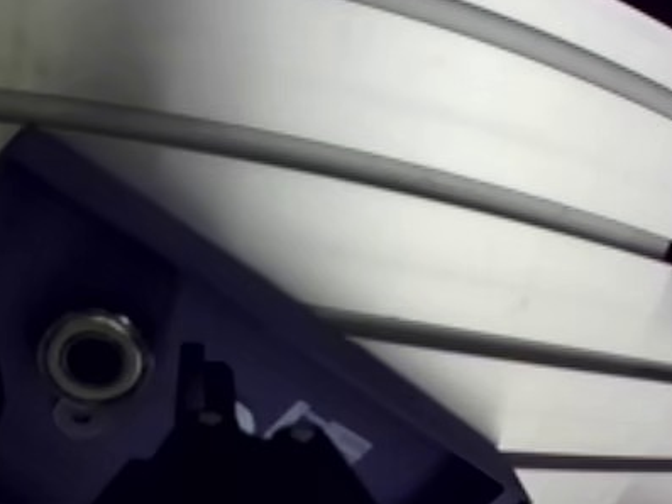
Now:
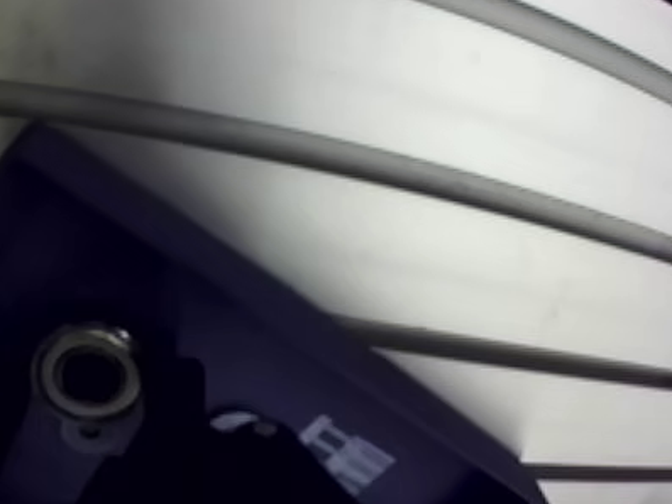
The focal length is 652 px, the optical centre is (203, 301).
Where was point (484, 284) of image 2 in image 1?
[455, 276]
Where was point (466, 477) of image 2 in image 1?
[443, 463]
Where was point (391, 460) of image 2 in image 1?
[369, 446]
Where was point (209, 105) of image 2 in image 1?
[190, 110]
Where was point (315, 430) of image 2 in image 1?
[294, 415]
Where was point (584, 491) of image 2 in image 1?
[563, 479]
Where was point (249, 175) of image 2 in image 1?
[230, 174]
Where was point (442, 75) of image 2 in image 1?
[409, 78]
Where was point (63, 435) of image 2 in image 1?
[56, 420]
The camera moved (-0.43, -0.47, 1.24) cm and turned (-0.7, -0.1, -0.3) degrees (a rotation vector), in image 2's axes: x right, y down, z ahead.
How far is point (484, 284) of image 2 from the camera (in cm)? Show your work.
Match in image 1: (455, 276)
Lens distortion: too large to triangulate
Depth ~ 18.2 cm
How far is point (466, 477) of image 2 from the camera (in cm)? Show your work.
Match in image 1: (443, 463)
Lens distortion: too large to triangulate
Depth ~ 21.3 cm
